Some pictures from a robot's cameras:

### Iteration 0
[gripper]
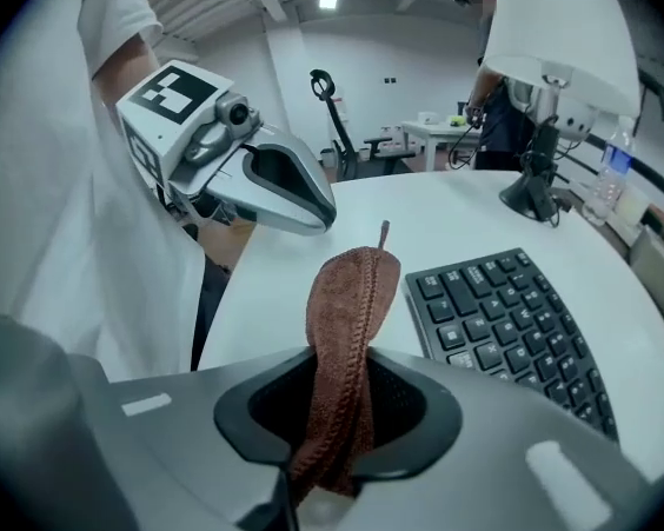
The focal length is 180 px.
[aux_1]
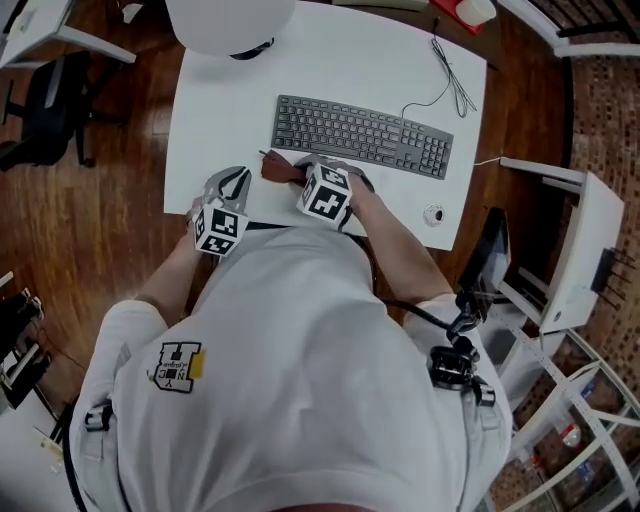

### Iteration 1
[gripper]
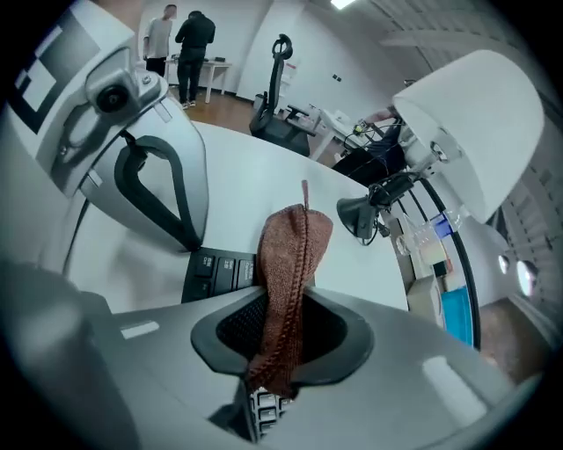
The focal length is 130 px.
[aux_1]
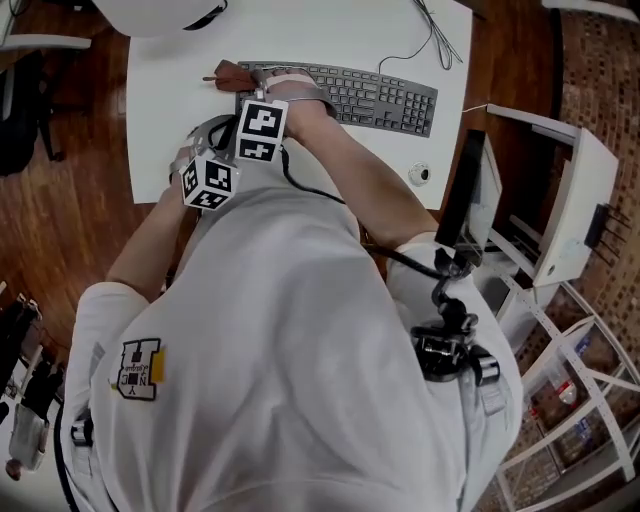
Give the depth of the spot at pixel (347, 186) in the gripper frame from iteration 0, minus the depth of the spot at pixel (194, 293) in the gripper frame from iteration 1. 22.7 centimeters
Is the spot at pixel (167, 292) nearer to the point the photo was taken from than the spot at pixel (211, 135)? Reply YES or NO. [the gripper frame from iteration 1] YES
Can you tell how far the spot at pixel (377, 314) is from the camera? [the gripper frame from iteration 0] 10.3 centimeters
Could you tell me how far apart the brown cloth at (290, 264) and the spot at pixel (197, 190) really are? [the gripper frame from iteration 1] 9.2 centimeters
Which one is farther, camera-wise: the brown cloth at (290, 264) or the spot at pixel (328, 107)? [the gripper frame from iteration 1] the spot at pixel (328, 107)
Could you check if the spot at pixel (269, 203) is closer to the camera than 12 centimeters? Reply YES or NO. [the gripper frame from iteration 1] NO
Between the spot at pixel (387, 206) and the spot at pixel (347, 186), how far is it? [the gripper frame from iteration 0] 11.0 centimeters
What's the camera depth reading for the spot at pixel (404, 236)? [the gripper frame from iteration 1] 31.2 centimeters
